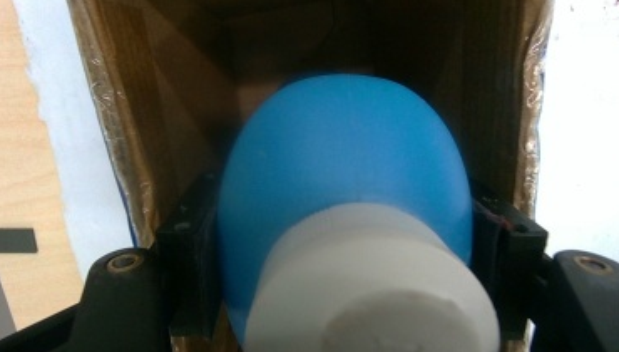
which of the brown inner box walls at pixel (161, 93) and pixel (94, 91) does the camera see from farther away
the brown inner box walls at pixel (161, 93)
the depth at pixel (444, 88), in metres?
Looks like 0.124 metres.
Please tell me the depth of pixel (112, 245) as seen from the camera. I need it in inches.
Estimated at 10.8 inches.
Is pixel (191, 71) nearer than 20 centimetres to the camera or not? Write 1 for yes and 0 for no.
1
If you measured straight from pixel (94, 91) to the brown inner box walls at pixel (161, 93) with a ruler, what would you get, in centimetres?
About 2.9 centimetres apart.
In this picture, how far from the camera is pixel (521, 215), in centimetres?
It's roughly 7.4 centimetres from the lens.
